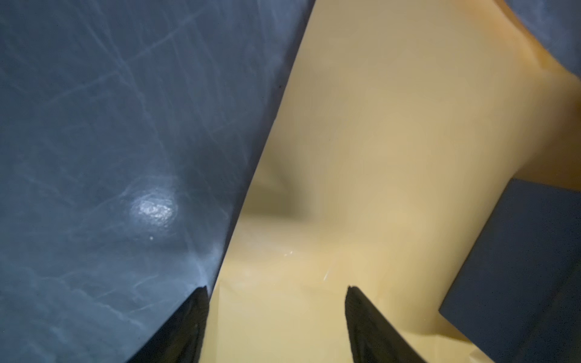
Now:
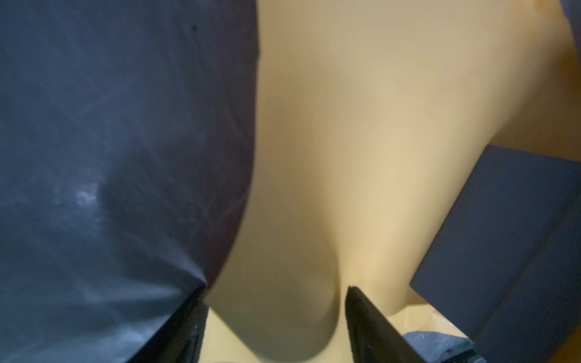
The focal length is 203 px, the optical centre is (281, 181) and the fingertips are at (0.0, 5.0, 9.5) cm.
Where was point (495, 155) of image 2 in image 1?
[520, 188]
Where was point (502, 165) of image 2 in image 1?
[529, 197]
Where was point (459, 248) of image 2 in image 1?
[484, 273]
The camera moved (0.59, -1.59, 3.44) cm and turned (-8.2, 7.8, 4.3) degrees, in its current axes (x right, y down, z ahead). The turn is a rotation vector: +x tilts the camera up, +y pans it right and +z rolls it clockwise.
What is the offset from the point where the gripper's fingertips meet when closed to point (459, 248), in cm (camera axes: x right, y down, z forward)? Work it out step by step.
Match in image 1: (484, 273)
Lens distortion: small
Corrected for the turn = (484, 273) rotated by (8.2, -7.8, -4.3) degrees = (432, 220)
Disparity in y = 220 - 248 = -28 px
Pixels from centre = 220 - 181 = 39 px
Depth = (focal length * move down - pixels from centre * move ahead) / disparity = (203 * (-1.59) - 39 * 3.44) / (-28) = (-322.77 - 134.16) / (-28) = -456.93 / (-28) = 16.3 cm
Right of the camera: about 14.4 cm
Down from the camera: about 5.0 cm
Offset = (right, down, depth) - fingertips = (14.4, 5.0, 16.3) - (0.0, 5.0, 9.5) = (14.4, 0.0, 6.8) cm
Between the fingers? no
